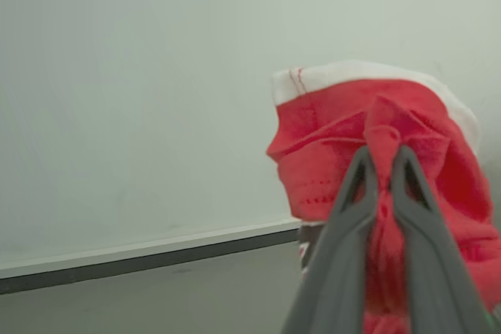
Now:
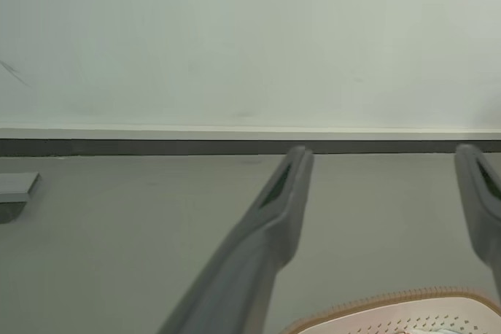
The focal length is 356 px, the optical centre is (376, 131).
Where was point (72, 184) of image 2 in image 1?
[0, 326]
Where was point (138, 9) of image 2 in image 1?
[59, 153]
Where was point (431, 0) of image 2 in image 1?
hidden
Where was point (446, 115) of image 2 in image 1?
hidden
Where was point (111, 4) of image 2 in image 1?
[33, 152]
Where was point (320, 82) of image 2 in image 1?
[240, 186]
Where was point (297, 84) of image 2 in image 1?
[218, 191]
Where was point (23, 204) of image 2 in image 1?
out of view
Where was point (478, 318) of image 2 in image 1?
out of view
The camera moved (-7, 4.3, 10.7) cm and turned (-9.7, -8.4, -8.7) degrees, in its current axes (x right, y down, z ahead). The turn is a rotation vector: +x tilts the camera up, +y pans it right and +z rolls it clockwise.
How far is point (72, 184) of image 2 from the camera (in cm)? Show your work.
In image 1: (0, 326)
Lens distortion: too large to triangulate
Depth by eye ~ 57.7 cm
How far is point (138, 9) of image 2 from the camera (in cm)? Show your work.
In image 1: (59, 153)
Lens distortion: too large to triangulate
Depth by eye ~ 50.1 cm
